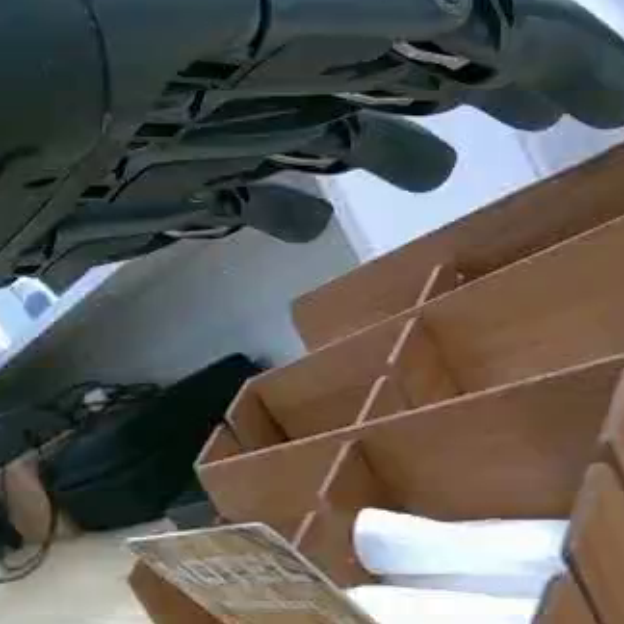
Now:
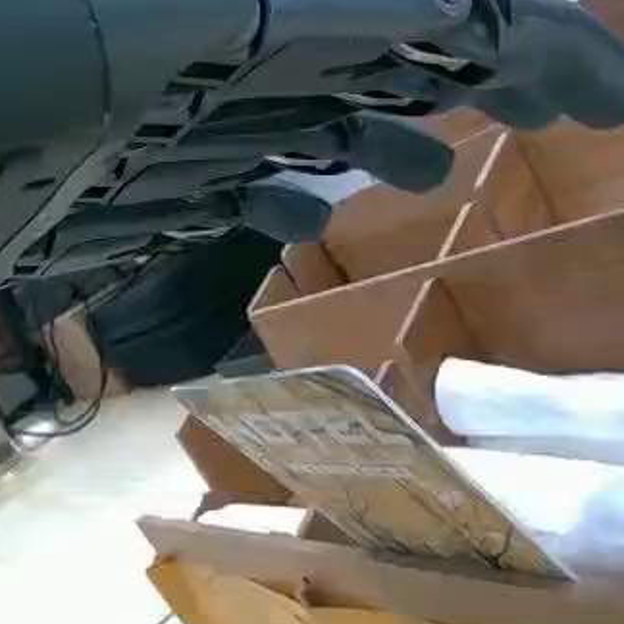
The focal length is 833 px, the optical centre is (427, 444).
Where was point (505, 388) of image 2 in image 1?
[408, 533]
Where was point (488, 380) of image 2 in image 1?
[395, 527]
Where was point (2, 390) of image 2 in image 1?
out of view
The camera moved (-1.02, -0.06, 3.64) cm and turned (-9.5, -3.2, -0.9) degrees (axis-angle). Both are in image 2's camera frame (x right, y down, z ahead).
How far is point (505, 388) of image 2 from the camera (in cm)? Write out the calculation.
Match in image 1: (408, 533)
Lens distortion: small
Corrected for the turn = (408, 533) rotated by (9.5, 3.2, 0.9) degrees = (454, 395)
Disparity in x = 454 - 505 = -51 px
Pixels from centre = 454 - 427 = 27 px
Depth = (focal length * move right - pixels from centre * move ahead) / disparity = (833 * (-1.02) - 27 * 3.64) / (-51) = (-849.66 - 98.28) / (-51) = -947.94 / (-51) = 18.6 cm
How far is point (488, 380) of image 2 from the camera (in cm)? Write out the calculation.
Match in image 1: (395, 527)
Lens distortion: small
Corrected for the turn = (395, 527) rotated by (9.5, 3.2, 0.9) degrees = (441, 388)
Disparity in x = 441 - 488 = -47 px
Pixels from centre = 441 - 427 = 14 px
Depth = (focal length * move right - pixels from centre * move ahead) / disparity = (833 * (-1.02) - 14 * 3.64) / (-47) = (-849.66 - 50.96) / (-47) = -900.62 / (-47) = 19.2 cm
